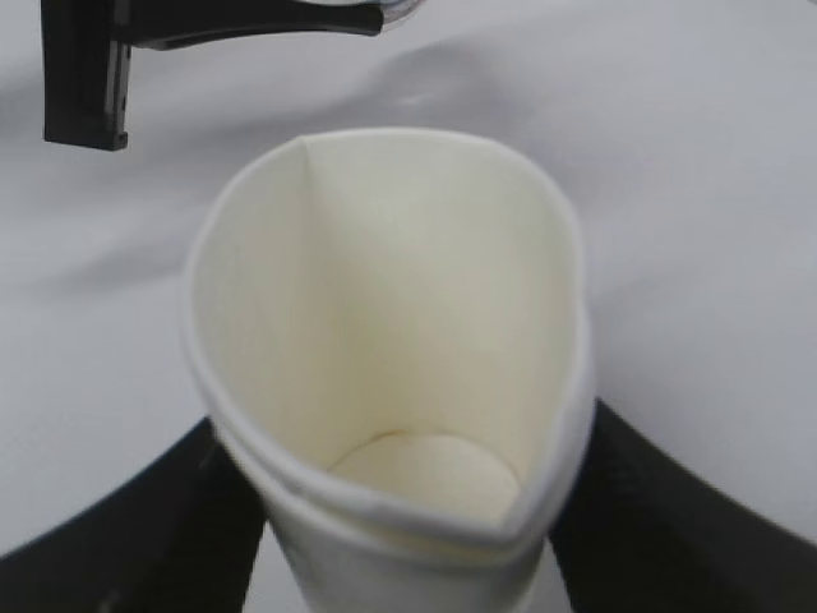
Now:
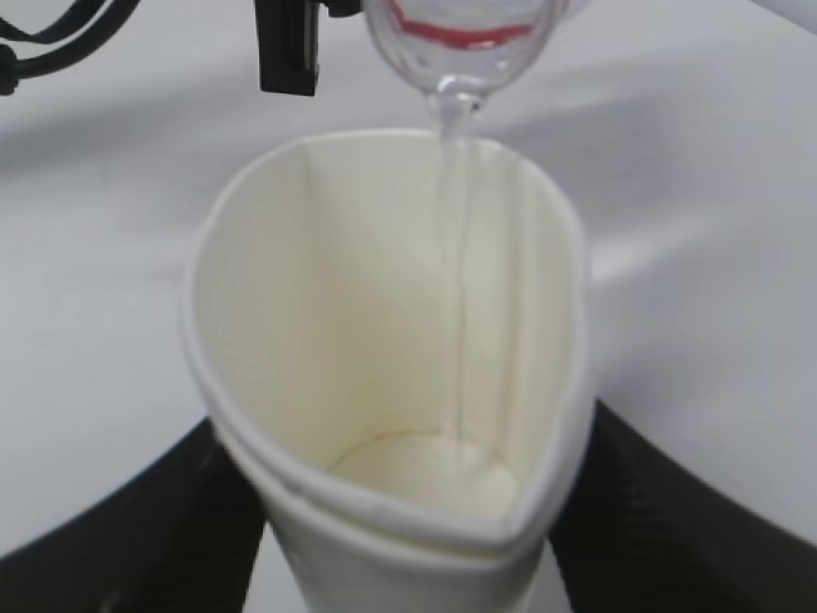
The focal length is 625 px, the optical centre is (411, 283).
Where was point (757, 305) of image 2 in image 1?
[662, 229]
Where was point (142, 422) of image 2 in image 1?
[46, 417]
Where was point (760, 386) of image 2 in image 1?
[667, 307]
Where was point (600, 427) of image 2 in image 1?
on the gripper
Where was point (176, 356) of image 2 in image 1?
[79, 346]
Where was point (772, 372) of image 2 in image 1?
[678, 292]
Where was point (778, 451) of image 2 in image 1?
[685, 367]
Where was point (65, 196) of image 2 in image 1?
out of view
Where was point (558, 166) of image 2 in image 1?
[465, 111]
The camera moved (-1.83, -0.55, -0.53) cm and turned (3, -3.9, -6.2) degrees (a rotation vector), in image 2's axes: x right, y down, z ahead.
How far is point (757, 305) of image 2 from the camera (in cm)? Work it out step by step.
In image 1: (662, 229)
Lens distortion: small
Without the rotation = (662, 229) rotated by (-3, 3.9, 6.2) degrees = (715, 291)
Shift in x = 715 - 757 = -42 px
Pixels from centre = 715 - 411 = 304 px
Depth = (focal length × move right - pixels from centre × move ahead) / shift = (625 × (-1.83) - 304 × (-0.53)) / (-42) = (-1143.75 - (-161.12)) / (-42) = -982.63 / (-42) = 23.4 cm
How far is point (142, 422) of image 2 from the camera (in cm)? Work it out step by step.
In image 1: (46, 417)
Lens distortion: small
Without the rotation = (46, 417) rotated by (-3, 3.9, 6.2) degrees = (84, 409)
Shift in x = 84 - 142 = -58 px
Pixels from centre = 84 - 411 = -327 px
Depth = (focal length × move right - pixels from centre × move ahead) / shift = (625 × (-1.83) - (-327) × (-0.53)) / (-58) = (-1143.75 - 173.31) / (-58) = -1317.06 / (-58) = 22.7 cm
